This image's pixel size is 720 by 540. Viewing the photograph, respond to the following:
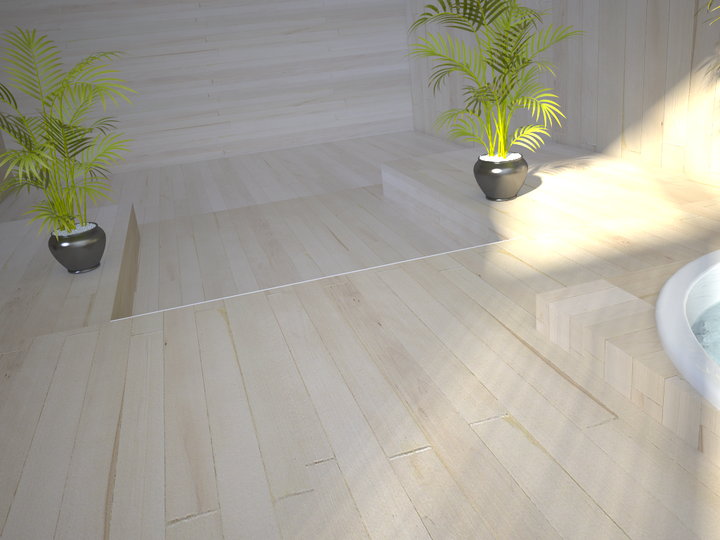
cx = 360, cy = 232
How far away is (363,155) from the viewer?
6.48 metres

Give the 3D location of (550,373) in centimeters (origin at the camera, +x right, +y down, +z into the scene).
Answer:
(55, 40, 179)

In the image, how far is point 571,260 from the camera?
2568 millimetres

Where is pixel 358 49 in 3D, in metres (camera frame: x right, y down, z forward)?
(-0.02, -2.15, 7.32)

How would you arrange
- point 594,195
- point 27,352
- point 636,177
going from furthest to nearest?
point 636,177 → point 594,195 → point 27,352

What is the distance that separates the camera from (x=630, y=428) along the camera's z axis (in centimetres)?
152

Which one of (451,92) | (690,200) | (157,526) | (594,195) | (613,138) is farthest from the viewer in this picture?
(451,92)

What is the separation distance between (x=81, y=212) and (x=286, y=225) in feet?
4.49

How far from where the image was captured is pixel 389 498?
1.37m

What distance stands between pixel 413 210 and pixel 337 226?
54 cm

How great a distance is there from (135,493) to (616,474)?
1.11 metres

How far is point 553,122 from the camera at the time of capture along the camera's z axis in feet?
16.0

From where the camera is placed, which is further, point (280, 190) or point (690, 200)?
point (280, 190)

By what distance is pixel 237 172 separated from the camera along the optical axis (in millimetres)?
6284

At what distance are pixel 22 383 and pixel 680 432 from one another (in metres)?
1.94

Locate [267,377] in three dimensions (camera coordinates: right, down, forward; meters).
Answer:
(-0.28, 0.45, 1.91)

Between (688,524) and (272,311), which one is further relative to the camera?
(272,311)

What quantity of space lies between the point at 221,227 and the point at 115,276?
1.58 metres

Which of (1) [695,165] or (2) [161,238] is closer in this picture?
(1) [695,165]

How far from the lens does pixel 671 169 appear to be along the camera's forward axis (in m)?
3.79

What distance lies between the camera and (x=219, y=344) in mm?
2160

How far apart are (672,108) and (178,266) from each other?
3103mm

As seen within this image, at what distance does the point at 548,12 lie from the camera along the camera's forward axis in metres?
4.70
